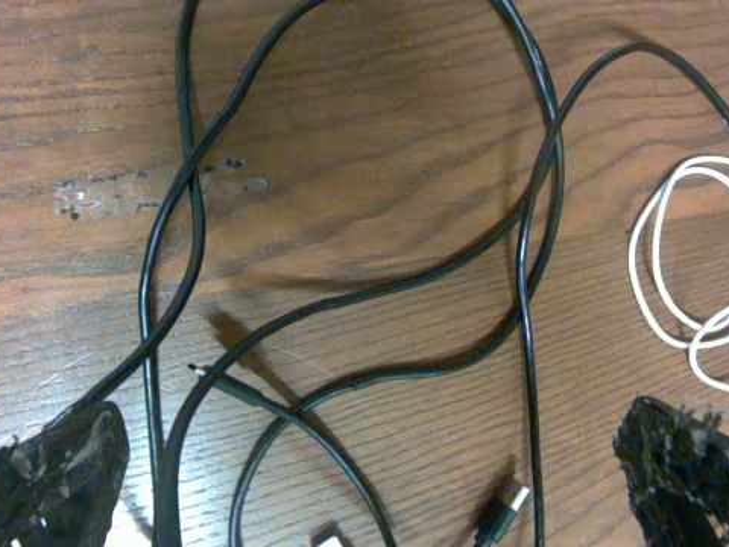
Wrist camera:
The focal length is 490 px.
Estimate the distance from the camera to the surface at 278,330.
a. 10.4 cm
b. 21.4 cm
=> b
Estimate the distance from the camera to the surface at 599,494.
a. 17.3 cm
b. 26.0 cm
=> b
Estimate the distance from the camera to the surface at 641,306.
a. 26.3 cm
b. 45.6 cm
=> a
